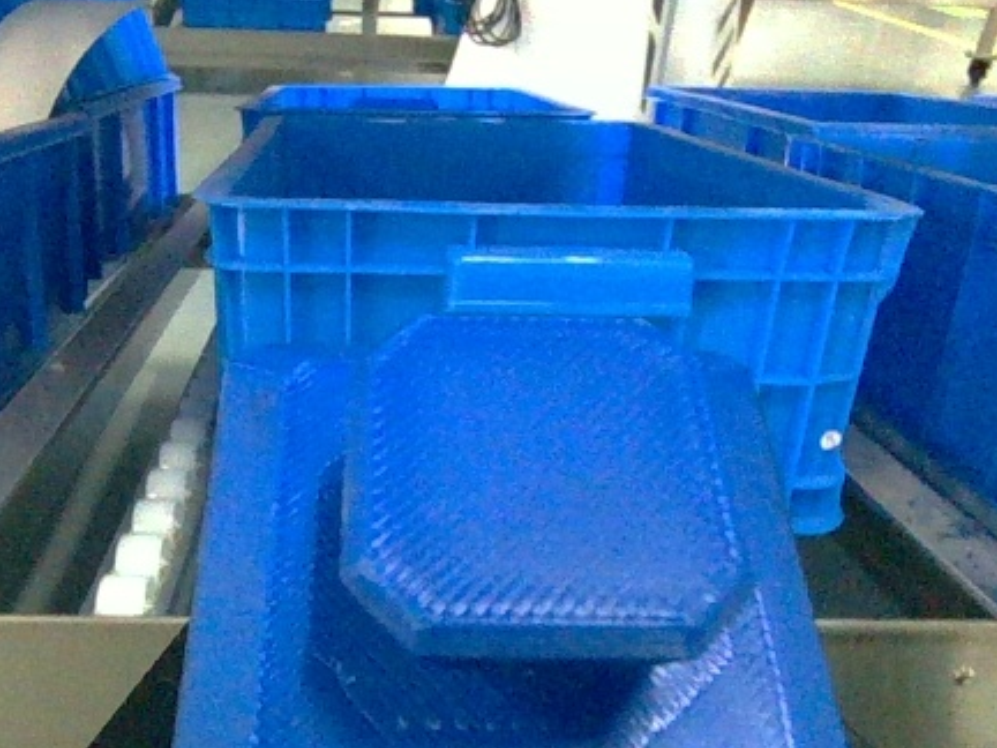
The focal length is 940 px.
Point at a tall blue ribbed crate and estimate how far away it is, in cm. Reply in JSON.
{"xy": [762, 264], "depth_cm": 40.4}
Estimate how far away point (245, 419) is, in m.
0.068
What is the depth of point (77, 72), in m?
0.803
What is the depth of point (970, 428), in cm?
52.0
